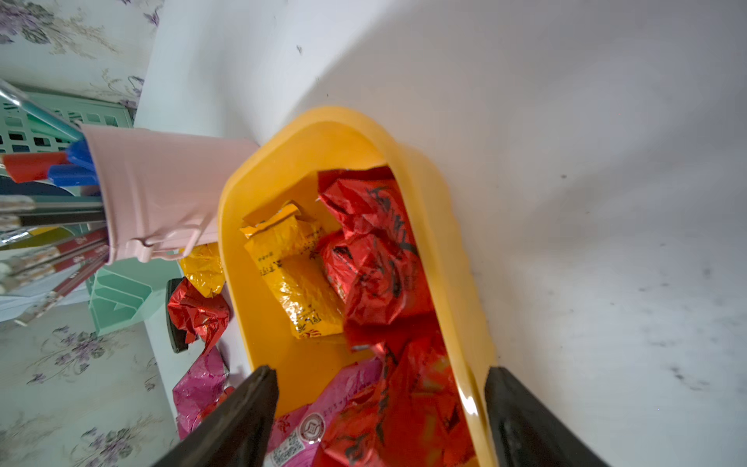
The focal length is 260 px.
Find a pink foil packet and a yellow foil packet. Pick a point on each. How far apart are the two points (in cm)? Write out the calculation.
Pink foil packet: pixel (323, 408), depth ~ 15.8 cm
Yellow foil packet: pixel (295, 282), depth ~ 16.8 cm
Gap across the image ~ 7.2 cm
Depth gap = 16.8 - 15.8 = 1.0 cm
Distance = sqrt(gap across the image**2 + depth gap**2) = sqrt(7.2**2 + 1.0**2) = 7.3 cm
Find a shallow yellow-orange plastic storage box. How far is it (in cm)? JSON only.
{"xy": [282, 133], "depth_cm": 12.6}
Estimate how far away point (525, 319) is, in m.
0.14
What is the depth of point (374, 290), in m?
0.12
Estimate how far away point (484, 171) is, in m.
0.14
